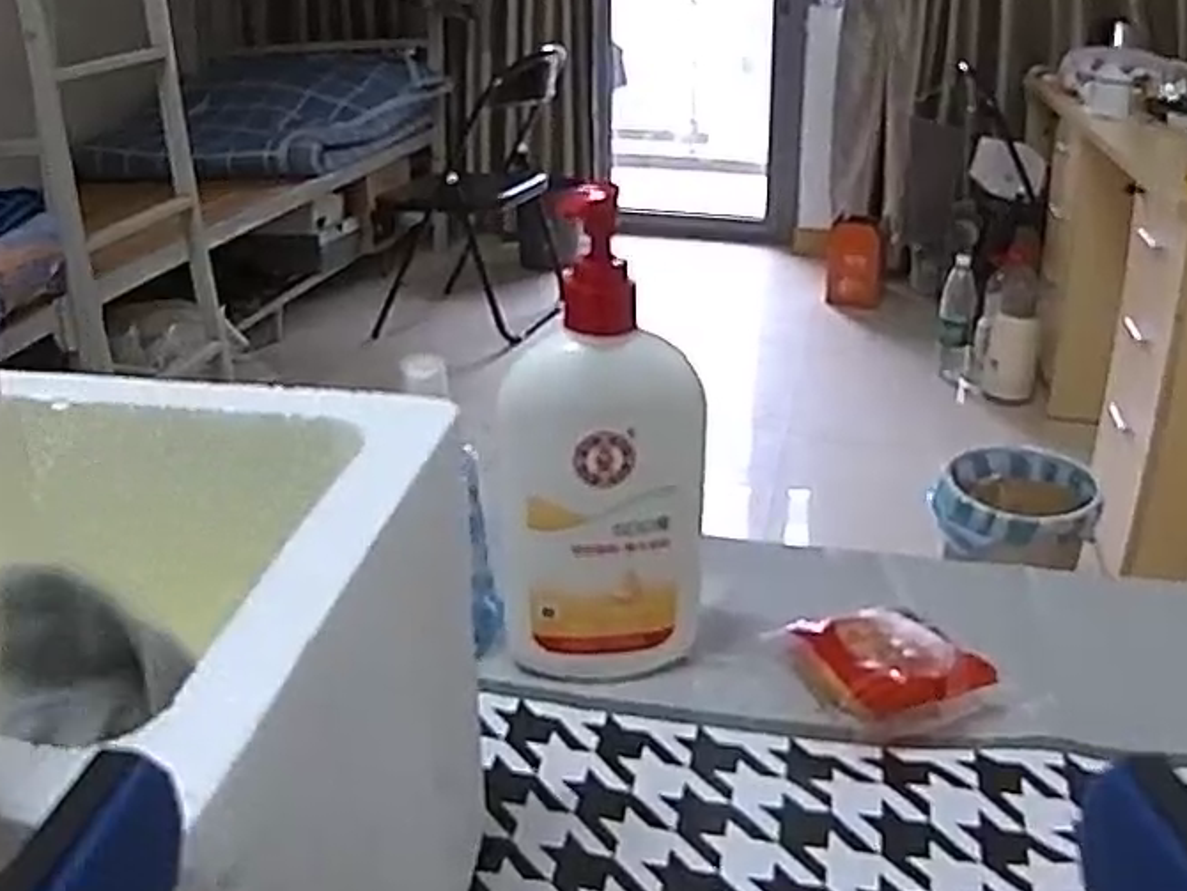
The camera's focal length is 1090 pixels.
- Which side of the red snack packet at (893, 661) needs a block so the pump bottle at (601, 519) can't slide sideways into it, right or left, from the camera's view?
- left
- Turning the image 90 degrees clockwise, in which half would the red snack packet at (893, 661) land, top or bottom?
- bottom
